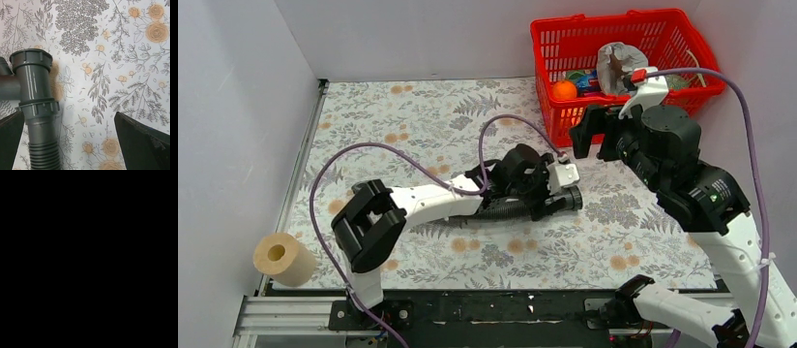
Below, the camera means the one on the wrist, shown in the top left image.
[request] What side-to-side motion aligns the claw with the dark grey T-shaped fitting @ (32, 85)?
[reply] 0.054m left, more or less.
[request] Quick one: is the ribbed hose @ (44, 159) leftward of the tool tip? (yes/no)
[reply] yes
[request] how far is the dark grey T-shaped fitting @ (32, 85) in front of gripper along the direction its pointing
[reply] Still 0.074m.
